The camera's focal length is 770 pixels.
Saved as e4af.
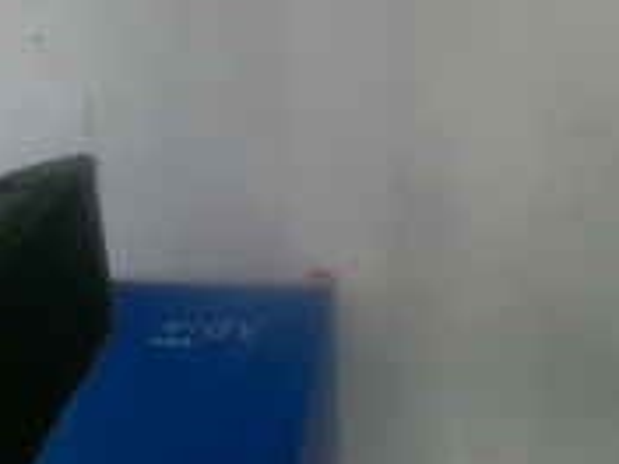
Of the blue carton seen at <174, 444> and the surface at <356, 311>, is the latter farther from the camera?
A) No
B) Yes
B)
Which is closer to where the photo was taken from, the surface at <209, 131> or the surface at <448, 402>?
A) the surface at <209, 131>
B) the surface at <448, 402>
A)
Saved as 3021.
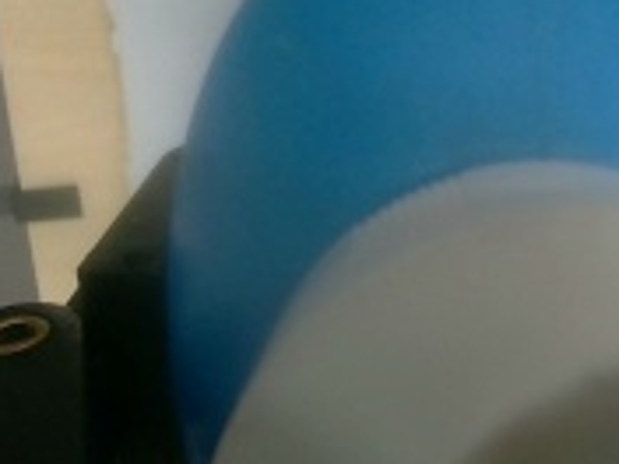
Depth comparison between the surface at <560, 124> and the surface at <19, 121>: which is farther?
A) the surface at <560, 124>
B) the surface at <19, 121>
B)
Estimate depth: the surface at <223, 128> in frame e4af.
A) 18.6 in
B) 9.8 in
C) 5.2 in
B)
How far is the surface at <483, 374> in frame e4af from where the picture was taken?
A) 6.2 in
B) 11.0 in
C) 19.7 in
B)
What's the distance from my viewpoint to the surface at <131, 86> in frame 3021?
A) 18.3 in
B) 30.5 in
A)
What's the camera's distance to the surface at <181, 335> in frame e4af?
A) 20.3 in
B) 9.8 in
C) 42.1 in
B)
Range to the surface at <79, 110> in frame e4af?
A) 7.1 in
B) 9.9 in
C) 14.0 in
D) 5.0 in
B)
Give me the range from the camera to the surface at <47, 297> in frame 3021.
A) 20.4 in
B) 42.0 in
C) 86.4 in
A)
